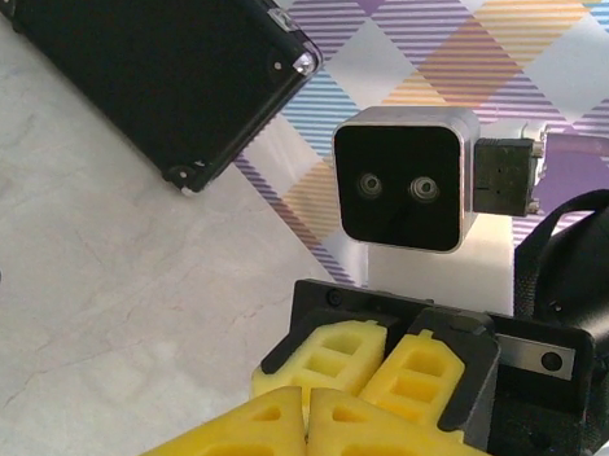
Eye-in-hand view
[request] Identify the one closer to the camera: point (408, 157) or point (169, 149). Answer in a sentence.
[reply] Point (408, 157) is closer.
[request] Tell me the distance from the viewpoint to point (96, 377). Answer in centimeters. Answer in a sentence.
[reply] The depth is 36.9 cm.
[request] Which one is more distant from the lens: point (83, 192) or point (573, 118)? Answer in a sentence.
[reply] Point (573, 118) is more distant.
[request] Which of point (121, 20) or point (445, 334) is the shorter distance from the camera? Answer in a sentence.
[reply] That would be point (445, 334).
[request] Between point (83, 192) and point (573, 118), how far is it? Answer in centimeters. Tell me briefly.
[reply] Straight line: 54.3 cm.
